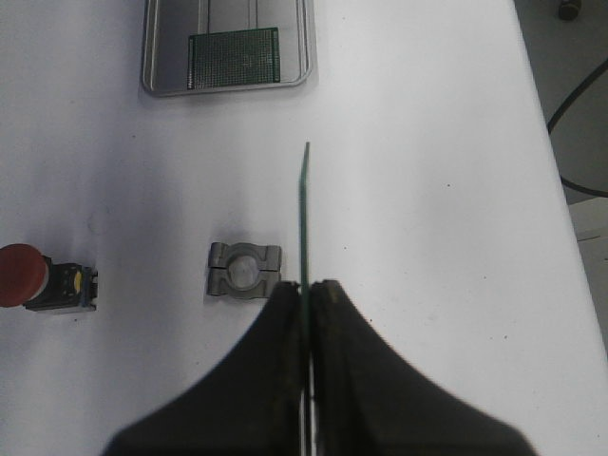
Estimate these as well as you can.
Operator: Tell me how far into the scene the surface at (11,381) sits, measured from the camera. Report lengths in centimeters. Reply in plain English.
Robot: The surface at (11,381) sits 33.2 cm from the camera.
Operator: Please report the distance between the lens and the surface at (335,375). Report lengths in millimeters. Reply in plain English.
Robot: Seen from the camera, the surface at (335,375) lies at a depth of 78 mm.
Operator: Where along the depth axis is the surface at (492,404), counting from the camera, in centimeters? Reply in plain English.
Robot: The estimated depth of the surface at (492,404) from the camera is 30.3 cm.
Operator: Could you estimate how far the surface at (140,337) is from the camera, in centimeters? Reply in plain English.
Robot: Measured from the camera, the surface at (140,337) is 33.5 cm away.
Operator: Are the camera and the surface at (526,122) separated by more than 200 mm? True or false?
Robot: True.
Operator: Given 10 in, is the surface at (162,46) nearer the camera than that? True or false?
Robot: False.
